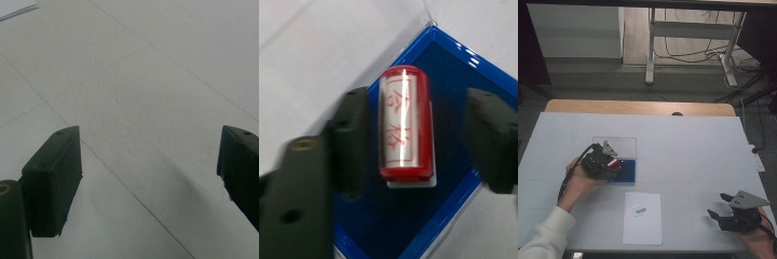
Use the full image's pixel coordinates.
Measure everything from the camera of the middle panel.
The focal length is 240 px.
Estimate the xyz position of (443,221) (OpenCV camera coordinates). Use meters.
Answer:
(0.028, 0.046, 0.118)

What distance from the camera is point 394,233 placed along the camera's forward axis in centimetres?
12.1

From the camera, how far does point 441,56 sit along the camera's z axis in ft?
0.473

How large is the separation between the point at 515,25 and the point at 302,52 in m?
0.152

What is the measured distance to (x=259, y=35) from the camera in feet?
0.617

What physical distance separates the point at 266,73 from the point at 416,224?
148 mm

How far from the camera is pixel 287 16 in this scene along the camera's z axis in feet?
0.623

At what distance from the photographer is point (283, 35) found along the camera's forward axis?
0.185 m

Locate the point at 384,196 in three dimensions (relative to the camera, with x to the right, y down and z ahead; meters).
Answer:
(-0.002, 0.036, 0.127)

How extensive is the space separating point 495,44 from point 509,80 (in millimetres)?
38

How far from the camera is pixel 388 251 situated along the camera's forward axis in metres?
0.118

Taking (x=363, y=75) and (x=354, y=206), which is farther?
(x=363, y=75)

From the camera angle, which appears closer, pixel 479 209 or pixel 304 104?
pixel 479 209

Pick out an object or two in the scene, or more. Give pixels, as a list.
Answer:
- red stamp (407,127)

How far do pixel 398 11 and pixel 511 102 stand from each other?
0.106 metres

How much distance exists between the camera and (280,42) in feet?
0.602

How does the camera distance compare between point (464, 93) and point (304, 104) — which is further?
point (304, 104)

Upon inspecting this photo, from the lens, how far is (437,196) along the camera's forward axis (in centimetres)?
12.2
